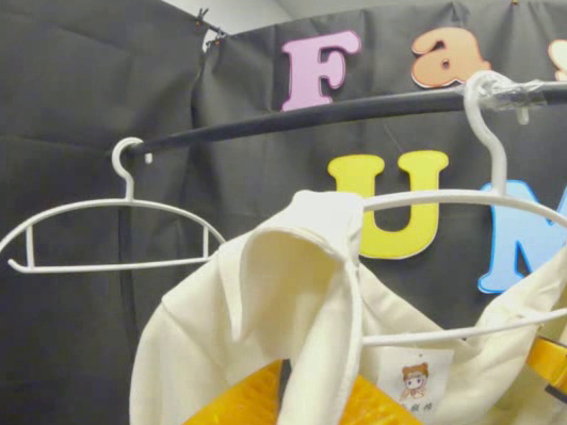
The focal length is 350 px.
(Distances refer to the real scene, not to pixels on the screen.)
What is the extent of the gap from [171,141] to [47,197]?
634mm

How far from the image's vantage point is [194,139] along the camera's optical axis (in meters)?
0.406

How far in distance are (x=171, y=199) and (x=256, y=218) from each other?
0.334 metres

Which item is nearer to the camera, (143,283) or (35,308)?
(35,308)

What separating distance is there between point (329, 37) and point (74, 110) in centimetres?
87.6

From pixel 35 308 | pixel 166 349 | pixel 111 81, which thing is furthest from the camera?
pixel 111 81

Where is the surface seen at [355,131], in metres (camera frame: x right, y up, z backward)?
(0.207, 0.263, -0.937)

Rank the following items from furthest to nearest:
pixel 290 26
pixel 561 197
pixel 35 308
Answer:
pixel 290 26, pixel 35 308, pixel 561 197

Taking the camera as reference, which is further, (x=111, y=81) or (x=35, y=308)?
(x=111, y=81)

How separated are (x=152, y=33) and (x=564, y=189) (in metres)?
1.451

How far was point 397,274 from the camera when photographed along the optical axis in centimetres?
80.1

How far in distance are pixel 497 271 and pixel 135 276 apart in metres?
1.003

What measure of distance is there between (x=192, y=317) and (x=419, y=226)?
73.9cm

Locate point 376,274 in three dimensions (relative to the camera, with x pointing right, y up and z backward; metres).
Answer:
(0.233, -0.179, -0.823)

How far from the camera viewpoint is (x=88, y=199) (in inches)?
35.60

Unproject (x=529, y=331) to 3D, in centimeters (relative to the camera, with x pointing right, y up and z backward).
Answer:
(20.3, -11.8, -21.4)

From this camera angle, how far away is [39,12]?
27.14 inches

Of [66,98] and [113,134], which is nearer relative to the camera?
[66,98]

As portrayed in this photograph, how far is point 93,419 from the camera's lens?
77.9 cm

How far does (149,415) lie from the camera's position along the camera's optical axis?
140 millimetres

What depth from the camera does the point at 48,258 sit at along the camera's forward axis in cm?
78.1

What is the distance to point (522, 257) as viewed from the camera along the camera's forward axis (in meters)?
0.647

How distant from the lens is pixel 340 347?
0.118 m
